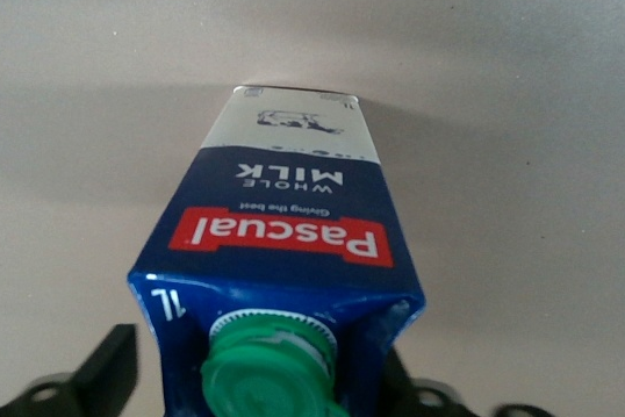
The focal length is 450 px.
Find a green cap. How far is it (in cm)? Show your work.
Pixel: (273, 385)
Endpoints: (208, 357), (339, 404)
Size in pixels = sqrt((339 - 208)**2 + (404 - 357)**2) = 139 px
Real size ~ 3.2 cm
Distance from the camera = focal length * real size / size in pixels = 450 * 3.2 / 139 = 10.4 cm
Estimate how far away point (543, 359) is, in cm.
35.5
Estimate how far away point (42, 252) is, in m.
0.341
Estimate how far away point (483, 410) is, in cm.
38.3
